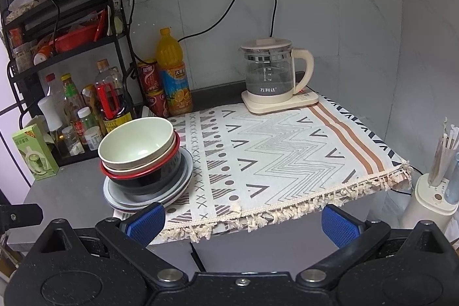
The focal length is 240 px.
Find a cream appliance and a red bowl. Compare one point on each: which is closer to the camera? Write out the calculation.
Cream appliance: at (272, 90), depth ≈ 65.6 cm
Red bowl: at (83, 36), depth ≈ 46.6 cm
Compare the depths: 46.6 < 65.6
Closer to the camera: red bowl
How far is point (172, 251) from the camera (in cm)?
46.7
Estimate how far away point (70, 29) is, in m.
0.467
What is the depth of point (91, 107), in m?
0.578
